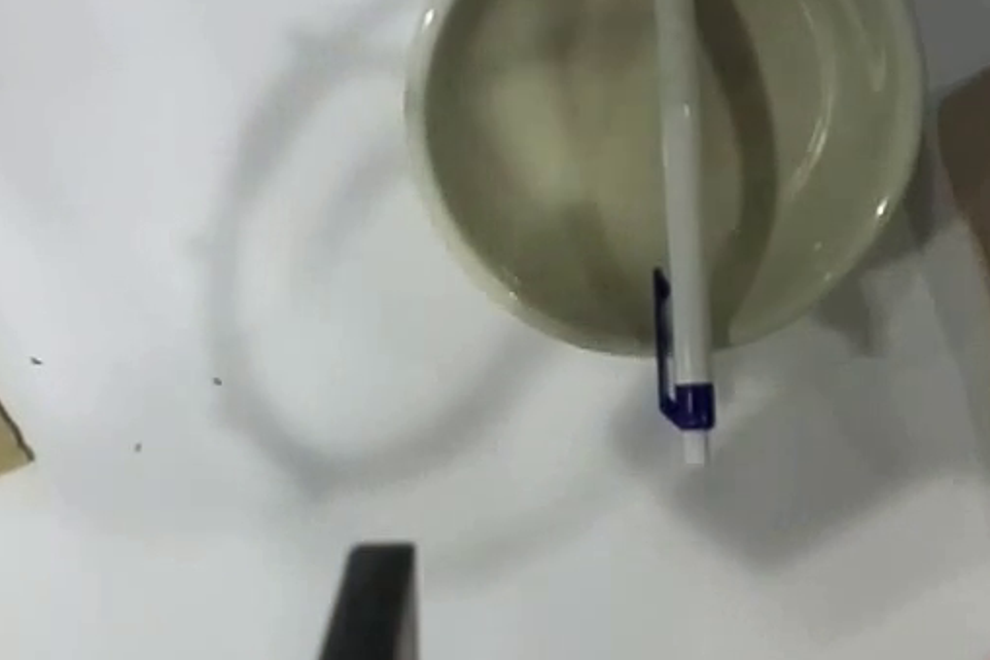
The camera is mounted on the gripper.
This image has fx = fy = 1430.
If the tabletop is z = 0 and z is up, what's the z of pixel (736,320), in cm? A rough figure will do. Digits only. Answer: 6
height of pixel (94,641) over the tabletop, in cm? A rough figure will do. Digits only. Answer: 0
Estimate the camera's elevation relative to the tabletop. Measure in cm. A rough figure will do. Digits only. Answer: 42
